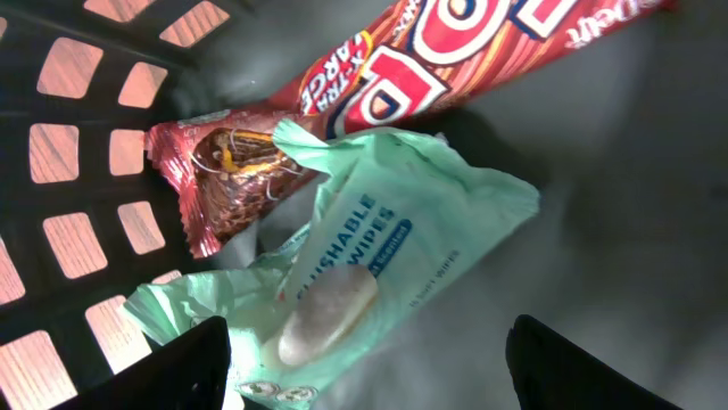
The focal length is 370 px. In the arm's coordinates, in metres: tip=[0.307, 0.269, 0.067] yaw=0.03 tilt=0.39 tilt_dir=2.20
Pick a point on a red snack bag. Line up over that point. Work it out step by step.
Red snack bag: pixel (440, 49)
Going straight down, the gripper lands at: (374, 316)
Gap right in the picture ≈ 0.015 m
Gap up in the picture ≈ 0.076 m
Picture right, in the arm's axes = (cos(yaw), sin(yaw)) = (cos(0.03), sin(0.03)) = (1.000, 0.030)
Picture up, in the arm's axes = (-sin(yaw), cos(yaw)) = (-0.030, 1.000)
Move = gap right * picture right + gap up * picture up = 0.015 * (1.000, 0.030) + 0.076 * (-0.030, 1.000) = (0.013, 0.076) m
New position = tip + move = (0.307, 0.269) + (0.013, 0.076) = (0.320, 0.345) m
Length of the move = sqrt(0.013^2 + 0.076^2) = 0.077 m
Lined up to begin with (within 0.02 m)? 0.077 >= 0.02, so no
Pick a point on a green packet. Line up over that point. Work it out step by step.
Green packet: pixel (415, 211)
Going straight down, the gripper lands at: (374, 316)
Gap right in the picture ≈ 0.011 m
Gap up in the picture ≈ 0.031 m
Picture right, in the arm's axes = (cos(yaw), sin(yaw)) = (cos(0.03), sin(0.03)) = (1.000, 0.030)
Picture up, in the arm's axes = (-sin(yaw), cos(yaw)) = (-0.030, 1.000)
Move = gap right * picture right + gap up * picture up = 0.011 * (1.000, 0.030) + 0.031 * (-0.030, 1.000) = (0.010, 0.031) m
New position = tip + move = (0.307, 0.269) + (0.010, 0.031) = (0.317, 0.300) m
Length of the move = sqrt(0.010^2 + 0.031^2) = 0.033 m
Lined up to begin with (within 0.02 m)? 0.033 >= 0.02, so no
